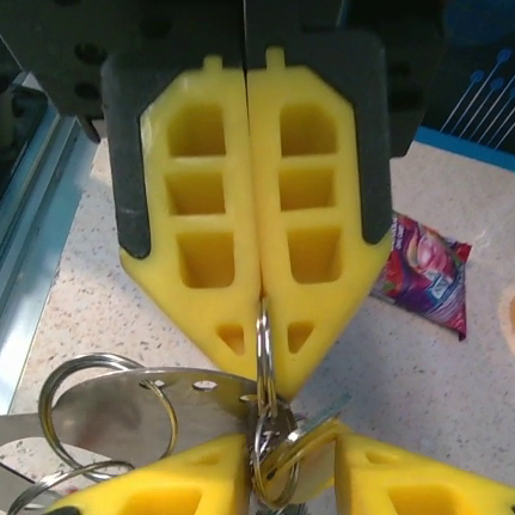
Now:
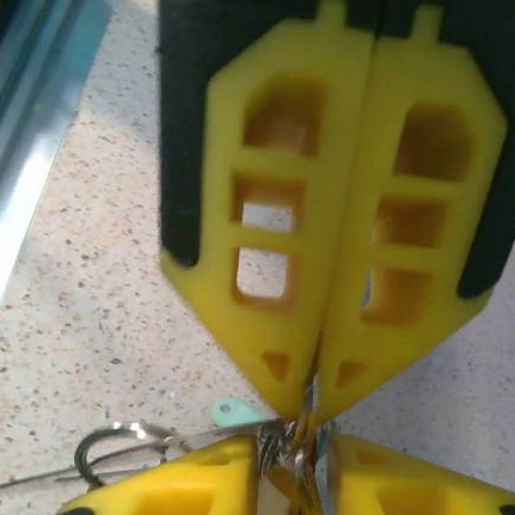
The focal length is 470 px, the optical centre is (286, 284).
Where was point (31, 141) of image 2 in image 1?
[17, 304]
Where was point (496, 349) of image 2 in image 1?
[481, 422]
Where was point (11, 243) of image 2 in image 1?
[3, 396]
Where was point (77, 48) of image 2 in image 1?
[54, 223]
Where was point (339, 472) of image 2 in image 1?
on the gripper
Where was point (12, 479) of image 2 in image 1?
out of view
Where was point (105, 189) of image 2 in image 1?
[88, 334]
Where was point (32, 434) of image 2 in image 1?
out of view
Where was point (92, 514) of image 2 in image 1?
on the gripper
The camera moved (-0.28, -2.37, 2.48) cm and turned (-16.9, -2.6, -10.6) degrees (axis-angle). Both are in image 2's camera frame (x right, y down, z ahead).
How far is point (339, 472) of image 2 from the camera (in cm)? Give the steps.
Match in image 1: it moves with the camera, so can't triangulate
Depth ≈ 7.6 cm
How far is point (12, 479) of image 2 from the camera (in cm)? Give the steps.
Match in image 1: out of view, so can't triangulate
Depth ≈ 22.0 cm
